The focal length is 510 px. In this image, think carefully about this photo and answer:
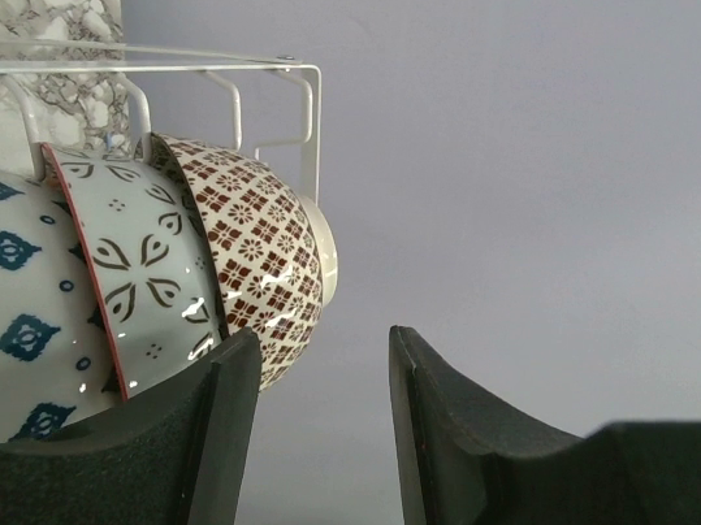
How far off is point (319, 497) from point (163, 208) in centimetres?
58.3

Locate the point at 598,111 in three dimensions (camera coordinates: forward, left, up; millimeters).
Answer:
(442, -215, 131)

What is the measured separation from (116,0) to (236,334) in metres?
0.403

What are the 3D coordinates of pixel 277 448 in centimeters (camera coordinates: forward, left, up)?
(62.3, 9.0, -23.0)

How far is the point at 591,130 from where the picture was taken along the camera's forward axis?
1.470ft

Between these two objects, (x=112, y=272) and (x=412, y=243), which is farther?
(x=412, y=243)

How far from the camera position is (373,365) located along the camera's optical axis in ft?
1.849

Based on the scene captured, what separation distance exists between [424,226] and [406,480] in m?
0.409

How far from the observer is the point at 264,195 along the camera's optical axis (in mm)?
173

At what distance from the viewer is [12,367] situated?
0.386ft

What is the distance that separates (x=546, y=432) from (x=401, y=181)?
433mm

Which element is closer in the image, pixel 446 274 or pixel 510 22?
pixel 510 22

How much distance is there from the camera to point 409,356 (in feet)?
0.375

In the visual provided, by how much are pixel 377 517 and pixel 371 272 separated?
333 millimetres

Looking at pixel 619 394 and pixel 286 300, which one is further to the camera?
pixel 619 394

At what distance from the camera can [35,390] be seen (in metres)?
0.121

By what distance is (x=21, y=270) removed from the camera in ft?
0.402

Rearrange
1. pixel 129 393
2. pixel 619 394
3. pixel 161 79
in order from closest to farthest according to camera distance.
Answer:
pixel 129 393, pixel 161 79, pixel 619 394

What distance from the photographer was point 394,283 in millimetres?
528

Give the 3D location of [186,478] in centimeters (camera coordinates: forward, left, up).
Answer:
(7.9, 2.6, -3.4)

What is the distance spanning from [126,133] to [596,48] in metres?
0.413

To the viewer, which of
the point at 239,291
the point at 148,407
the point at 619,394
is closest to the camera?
the point at 148,407

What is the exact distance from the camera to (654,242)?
468 millimetres
